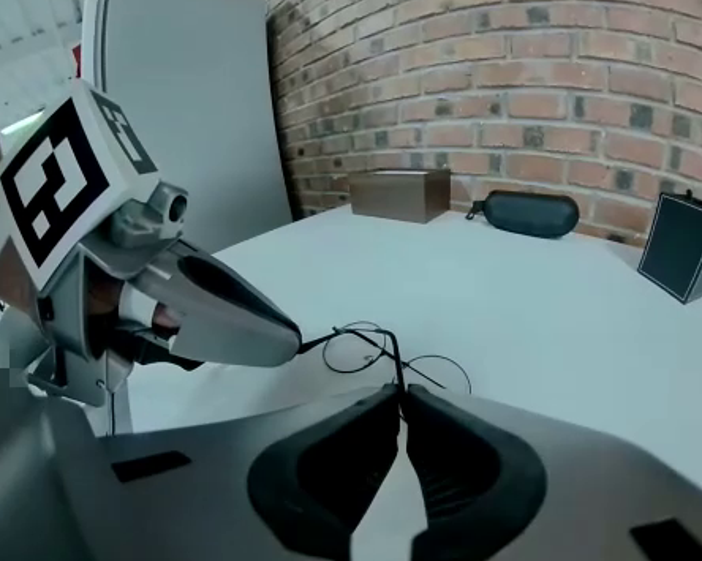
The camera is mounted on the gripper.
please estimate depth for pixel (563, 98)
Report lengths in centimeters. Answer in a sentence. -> The distance between the lens and pixel (563, 98) is 24.0 cm.
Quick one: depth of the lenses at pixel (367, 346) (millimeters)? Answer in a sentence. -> In this image, the depth of the lenses at pixel (367, 346) is roughly 206 mm.
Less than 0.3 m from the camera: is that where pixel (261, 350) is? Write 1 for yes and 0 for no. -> 1
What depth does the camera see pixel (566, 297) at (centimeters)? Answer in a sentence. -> The camera is separated from pixel (566, 297) by 19.3 cm.
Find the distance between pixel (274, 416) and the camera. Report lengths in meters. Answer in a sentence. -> Measured from the camera, pixel (274, 416) is 0.082 m away.
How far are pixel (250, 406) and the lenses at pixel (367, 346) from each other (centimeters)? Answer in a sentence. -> In the real scene, pixel (250, 406) and the lenses at pixel (367, 346) are separated by 10.6 cm, point to point.
